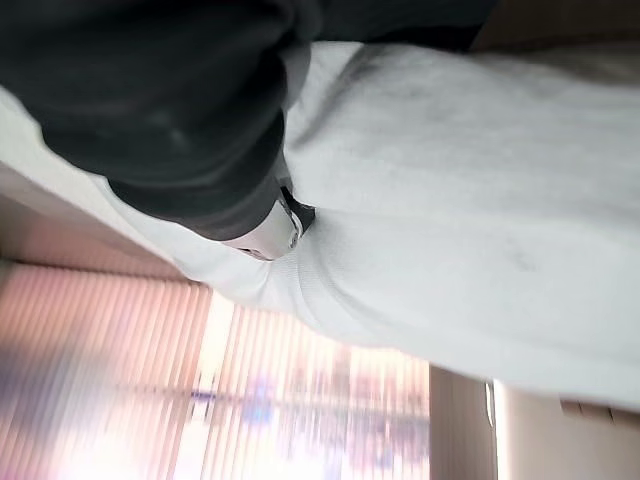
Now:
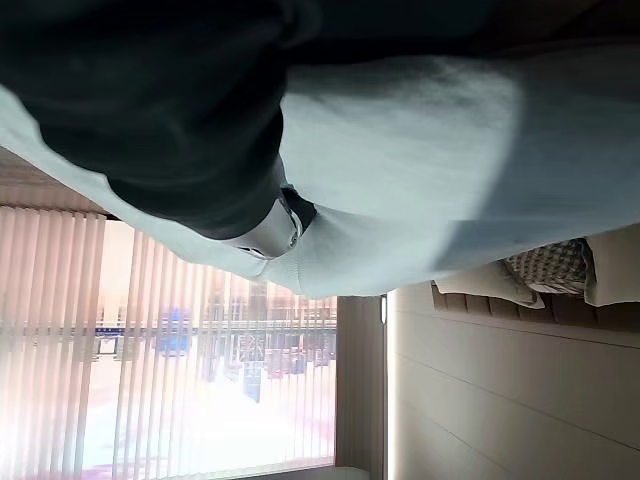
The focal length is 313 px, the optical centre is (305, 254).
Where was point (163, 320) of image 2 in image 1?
[250, 389]
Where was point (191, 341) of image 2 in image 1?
[273, 413]
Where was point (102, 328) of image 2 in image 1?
[197, 392]
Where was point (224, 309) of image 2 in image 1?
[307, 384]
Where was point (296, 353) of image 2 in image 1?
[382, 443]
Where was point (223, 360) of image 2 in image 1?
[303, 439]
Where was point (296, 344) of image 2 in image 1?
[382, 433]
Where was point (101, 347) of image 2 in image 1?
[194, 409]
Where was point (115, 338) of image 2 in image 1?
[207, 402]
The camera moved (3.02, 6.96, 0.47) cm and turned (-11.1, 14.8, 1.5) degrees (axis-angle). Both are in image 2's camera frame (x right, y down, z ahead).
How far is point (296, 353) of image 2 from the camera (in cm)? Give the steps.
Match in image 1: (382, 443)
Lens distortion: small
Corrected for the turn = (382, 443) rotated by (11.1, -14.8, -1.5) degrees = (300, 363)
Shift in y = 363 - 353 = 10 px
Pixels from centre = 363 - 254 = 109 px
Depth = (focal length * move down - pixels from centre * move ahead) / shift = (313 * 6.96 - 109 * 0.47) / 10 = (2178.48 - 51.23) / 10 = 2127.25 / 10 = 212.7 cm
